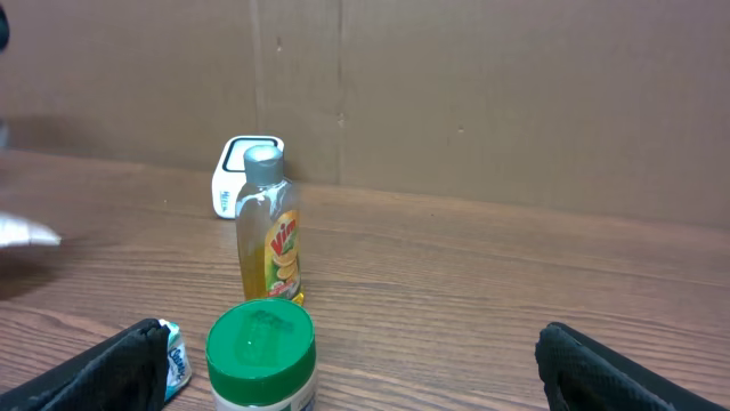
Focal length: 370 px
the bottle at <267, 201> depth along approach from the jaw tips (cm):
20.0
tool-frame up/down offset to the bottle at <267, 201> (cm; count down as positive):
5.1
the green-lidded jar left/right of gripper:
left
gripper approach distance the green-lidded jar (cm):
9.0
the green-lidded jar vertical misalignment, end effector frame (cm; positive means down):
9.6
